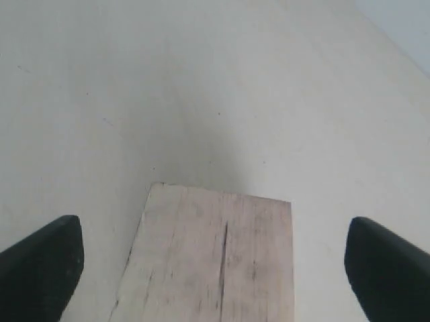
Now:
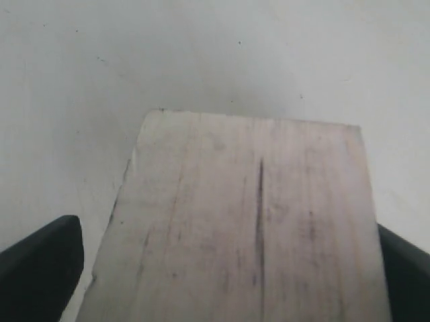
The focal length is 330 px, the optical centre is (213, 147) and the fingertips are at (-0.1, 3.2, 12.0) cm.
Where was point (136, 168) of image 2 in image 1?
[144, 225]
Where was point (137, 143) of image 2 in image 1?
[145, 207]
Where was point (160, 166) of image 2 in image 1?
[160, 225]
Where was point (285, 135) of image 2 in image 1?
[243, 206]
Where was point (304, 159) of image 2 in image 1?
[254, 224]
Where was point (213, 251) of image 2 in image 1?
[192, 286]
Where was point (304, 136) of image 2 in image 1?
[255, 207]
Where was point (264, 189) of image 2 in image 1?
[227, 244]
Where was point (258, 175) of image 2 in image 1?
[224, 234]
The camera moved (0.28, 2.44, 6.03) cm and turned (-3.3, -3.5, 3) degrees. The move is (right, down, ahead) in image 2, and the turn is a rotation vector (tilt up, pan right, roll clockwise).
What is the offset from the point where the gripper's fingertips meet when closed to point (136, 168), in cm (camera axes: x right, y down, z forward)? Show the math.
In image 1: (144, 225)
Lens distortion: small
Corrected for the turn = (144, 225) rotated by (3.3, 3.5, -3) degrees = (169, 207)
Parallax in y = 207 - 168 = 39 px
Pixels from centre = 207 - 147 = 60 px
Depth = (focal length · move down - pixels from centre · move ahead) / parallax = (330 · 2.44 - 60 · 6.03) / 39 = (805.2 - 361.8) / 39 = 443.4 / 39 = 11.4 cm
Right of the camera = (x - centre x) · depth / focal length = (136 - 213) · 11.4 / 330 = -2.7 cm
Down from the camera = (y - centre y) · depth / focal length = (168 - 147) · 11.4 / 330 = 0.7 cm
From the fingertips = (right, down, depth) - fingertips = (-2.7, 0.7, 11.4) - (-0.1, 3.2, 12.0) = (-2.6, -2.5, -0.6) cm
Would the fingertips close on that exact spot? no
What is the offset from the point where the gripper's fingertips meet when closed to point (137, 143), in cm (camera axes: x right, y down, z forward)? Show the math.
In image 1: (145, 207)
Lens distortion: small
Corrected for the turn = (145, 207) rotated by (3.3, 3.5, -3) degrees = (169, 190)
Parallax in y = 190 - 143 = 47 px
Pixels from centre = 190 - 147 = 43 px
Depth = (focal length · move down - pixels from centre · move ahead) / parallax = (330 · 2.44 - 43 · 6.03) / 47 = (805.2 - 259.29) / 47 = 545.91 / 47 = 11.6 cm
Right of the camera = (x - centre x) · depth / focal length = (137 - 213) · 11.6 / 330 = -2.7 cm
Down from the camera = (y - centre y) · depth / focal length = (143 - 147) · 11.6 / 330 = -0.1 cm
From the fingertips = (right, down, depth) - fingertips = (-2.7, -0.1, 11.6) - (-0.1, 3.2, 12.0) = (-2.6, -3.3, -0.4) cm
Would the fingertips close on that exact spot? no
